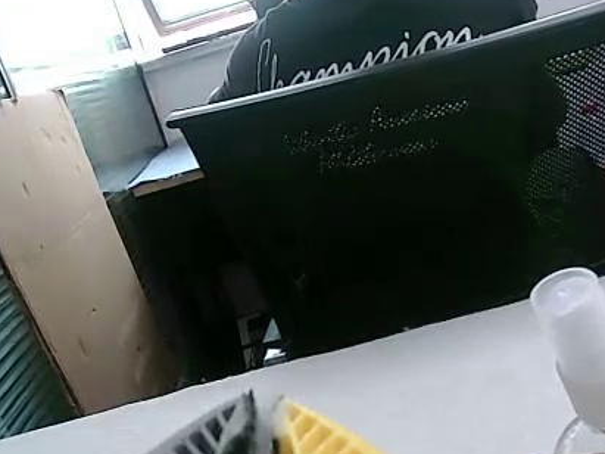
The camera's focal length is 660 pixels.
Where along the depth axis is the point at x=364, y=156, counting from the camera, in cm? Roughly 56.4 centimetres.
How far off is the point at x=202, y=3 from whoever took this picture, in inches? 82.2 inches.
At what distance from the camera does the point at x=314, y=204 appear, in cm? Roughly 60.3 centimetres from the viewpoint.
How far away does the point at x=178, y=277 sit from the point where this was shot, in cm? Somewhere near 167.9 centimetres.
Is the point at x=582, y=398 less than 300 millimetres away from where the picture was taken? Yes
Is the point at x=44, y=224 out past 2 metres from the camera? No
